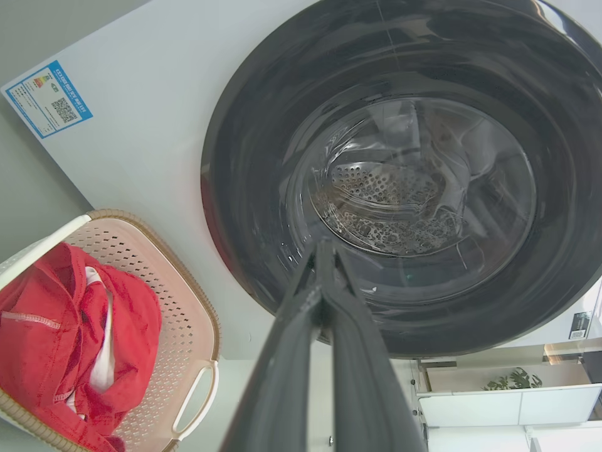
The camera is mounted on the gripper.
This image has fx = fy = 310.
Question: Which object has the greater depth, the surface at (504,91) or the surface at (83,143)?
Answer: the surface at (83,143)

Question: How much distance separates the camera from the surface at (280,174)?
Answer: roughly 38.4cm

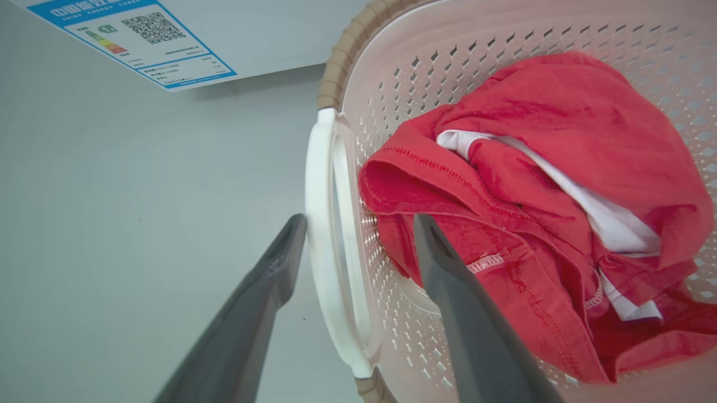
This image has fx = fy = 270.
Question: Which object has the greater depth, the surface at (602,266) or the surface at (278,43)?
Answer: the surface at (278,43)

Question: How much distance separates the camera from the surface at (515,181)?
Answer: roughly 15.5cm

